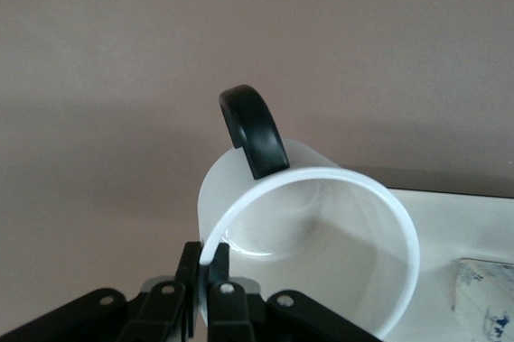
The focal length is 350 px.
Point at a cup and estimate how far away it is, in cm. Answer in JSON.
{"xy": [310, 226], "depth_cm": 22.6}
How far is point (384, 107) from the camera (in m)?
0.39
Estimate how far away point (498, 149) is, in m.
0.38
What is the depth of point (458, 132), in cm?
38.5
